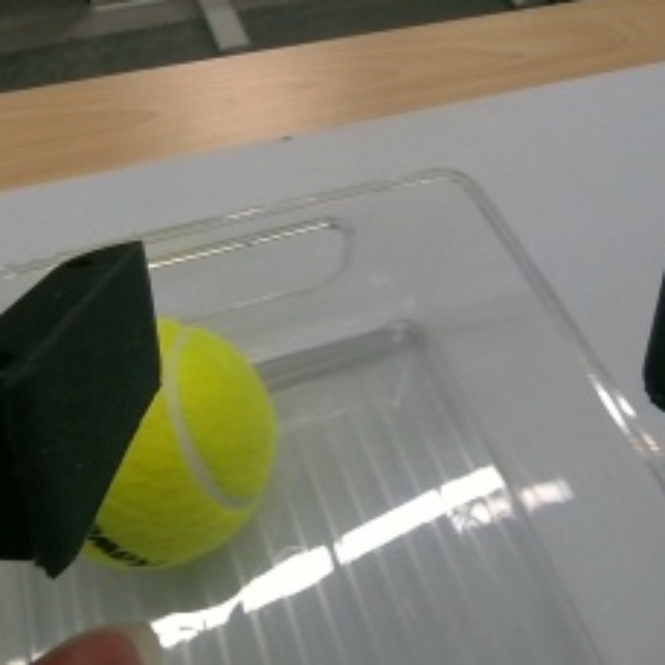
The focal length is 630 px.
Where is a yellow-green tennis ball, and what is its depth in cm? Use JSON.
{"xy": [190, 483], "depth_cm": 14.8}
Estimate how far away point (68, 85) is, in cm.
34.5
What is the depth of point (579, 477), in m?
0.22
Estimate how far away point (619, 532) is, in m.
0.21
